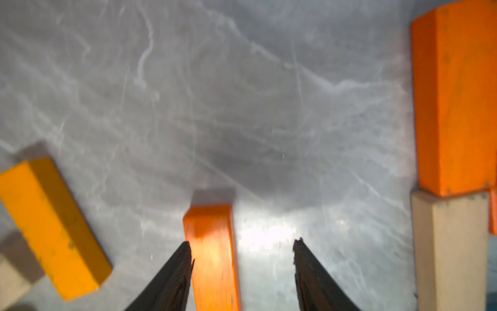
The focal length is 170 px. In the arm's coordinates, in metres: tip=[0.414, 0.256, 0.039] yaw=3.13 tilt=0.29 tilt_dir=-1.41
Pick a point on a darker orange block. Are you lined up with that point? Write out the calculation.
Darker orange block: pixel (209, 228)
Spot straight below the gripper: (246, 223)
Gap right in the picture ≈ -0.022 m
Gap up in the picture ≈ 0.005 m (measured in the arm's xy plane; from this camera angle, the point appears below the landing spot)
Picture right, in the arm's axes = (cos(yaw), sin(yaw)) = (cos(3.13), sin(3.13)) = (-1.000, 0.012)
Picture up, in the arm's axes = (-sin(yaw), cos(yaw)) = (-0.012, -1.000)
Move = gap right × picture right + gap up × picture up = -0.022 × (-1.000, 0.012) + 0.005 × (-0.012, -1.000) = (0.022, -0.005) m
Goal = tip + move = (0.414, 0.256) + (0.022, -0.005) = (0.436, 0.251) m
Length of the move = √(0.022² + (-0.005)²) = 0.023 m
Lined up (within 0.02 m)? 0.023 ≥ 0.02, so no
